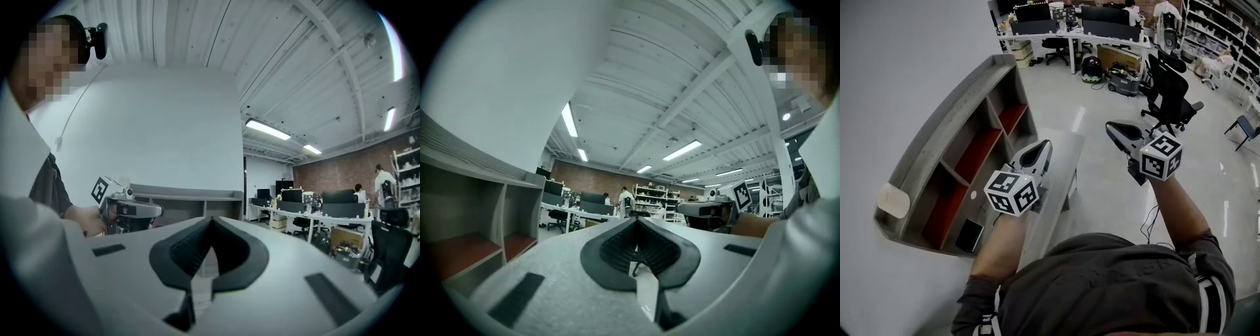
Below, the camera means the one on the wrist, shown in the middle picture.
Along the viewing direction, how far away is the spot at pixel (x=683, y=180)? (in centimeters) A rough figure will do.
467
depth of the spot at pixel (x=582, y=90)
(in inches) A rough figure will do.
55
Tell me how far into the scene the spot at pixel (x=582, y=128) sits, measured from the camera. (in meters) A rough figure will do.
2.55
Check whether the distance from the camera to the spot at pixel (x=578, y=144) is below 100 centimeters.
No.
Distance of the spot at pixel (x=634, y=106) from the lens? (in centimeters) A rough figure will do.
172
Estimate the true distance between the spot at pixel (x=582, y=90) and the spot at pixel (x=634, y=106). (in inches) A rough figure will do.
40
